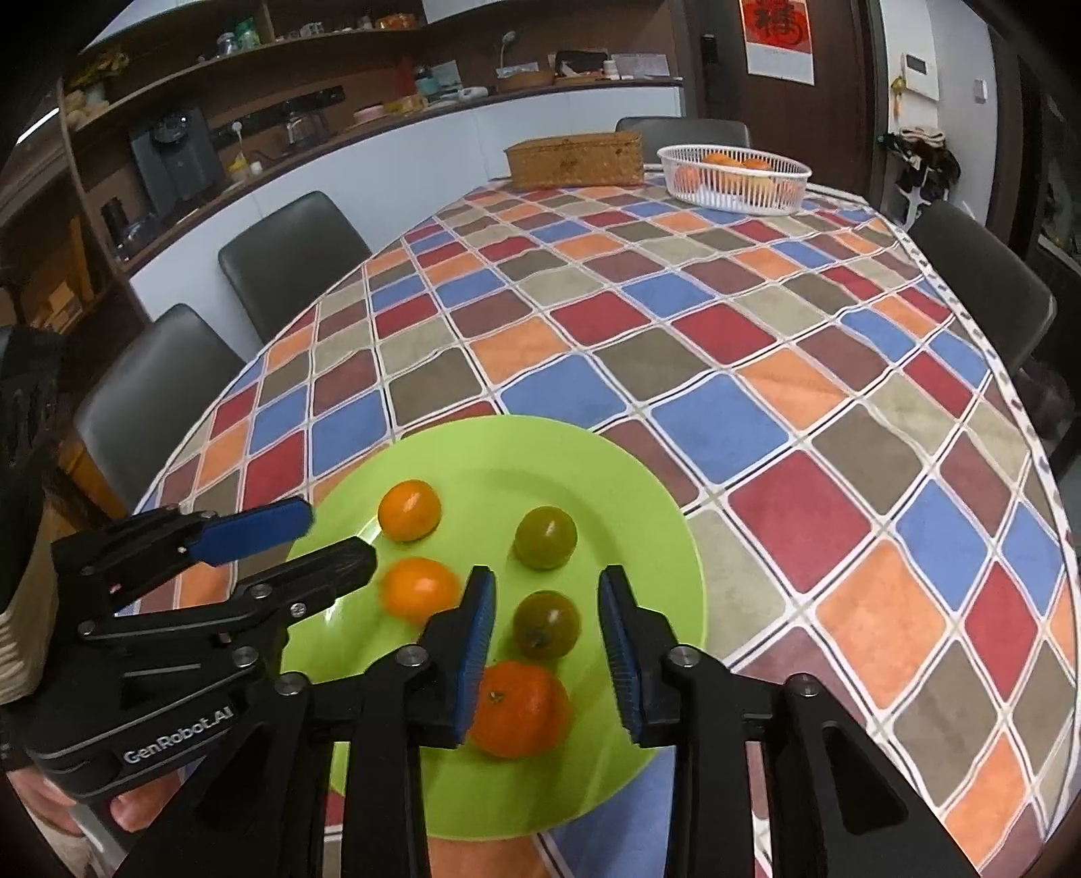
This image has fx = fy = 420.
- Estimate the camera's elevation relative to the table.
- 18.4 centimeters
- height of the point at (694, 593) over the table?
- 2.0 centimeters
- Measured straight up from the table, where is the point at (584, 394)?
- 0.0 centimeters
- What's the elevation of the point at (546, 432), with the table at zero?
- 1.9 centimeters
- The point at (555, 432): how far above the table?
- 2.0 centimeters
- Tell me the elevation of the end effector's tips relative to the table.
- 6.2 centimeters
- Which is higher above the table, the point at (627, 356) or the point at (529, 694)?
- the point at (529, 694)
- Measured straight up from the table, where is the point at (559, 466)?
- 1.6 centimeters
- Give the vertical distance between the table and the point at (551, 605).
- 3.1 centimeters
